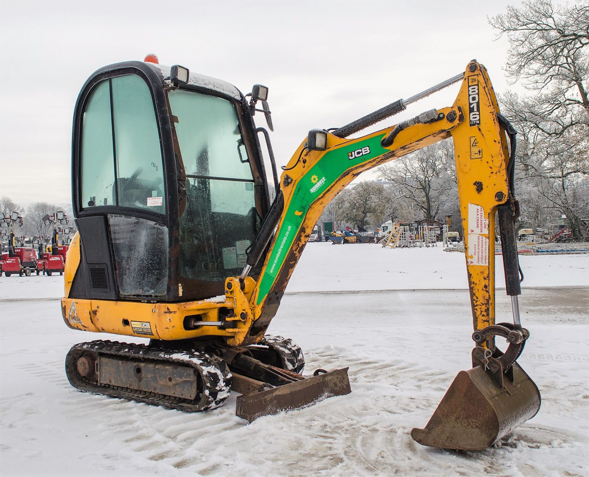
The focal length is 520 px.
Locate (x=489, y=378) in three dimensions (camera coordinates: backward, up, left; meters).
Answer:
(-3.31, -0.89, -1.25)

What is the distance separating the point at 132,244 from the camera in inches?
184

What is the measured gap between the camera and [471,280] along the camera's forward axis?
11.2 feet

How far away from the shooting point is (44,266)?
22297mm

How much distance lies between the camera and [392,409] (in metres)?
4.20

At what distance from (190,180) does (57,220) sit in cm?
2221

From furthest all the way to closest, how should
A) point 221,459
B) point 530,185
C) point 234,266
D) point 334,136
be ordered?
point 530,185 → point 234,266 → point 334,136 → point 221,459

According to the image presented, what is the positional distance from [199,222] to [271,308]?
3.27 feet

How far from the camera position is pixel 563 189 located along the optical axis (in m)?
31.0

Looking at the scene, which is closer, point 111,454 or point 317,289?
point 111,454

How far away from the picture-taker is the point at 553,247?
26562 millimetres

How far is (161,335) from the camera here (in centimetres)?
430

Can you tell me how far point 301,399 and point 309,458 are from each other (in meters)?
0.98

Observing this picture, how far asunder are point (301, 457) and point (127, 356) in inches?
86.5

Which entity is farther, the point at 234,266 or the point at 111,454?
the point at 234,266

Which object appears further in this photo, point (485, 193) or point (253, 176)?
point (253, 176)

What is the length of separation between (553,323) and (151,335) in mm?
6215

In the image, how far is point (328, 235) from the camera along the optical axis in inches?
2633

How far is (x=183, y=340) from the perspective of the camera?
484cm

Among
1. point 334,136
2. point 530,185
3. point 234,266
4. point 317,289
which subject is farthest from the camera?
point 530,185

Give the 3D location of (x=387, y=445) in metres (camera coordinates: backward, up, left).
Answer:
(-3.48, -1.39, -0.62)

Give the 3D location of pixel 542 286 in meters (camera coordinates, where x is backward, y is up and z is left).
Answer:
(-12.88, -1.19, -6.14)

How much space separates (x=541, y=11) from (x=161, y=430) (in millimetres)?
28708
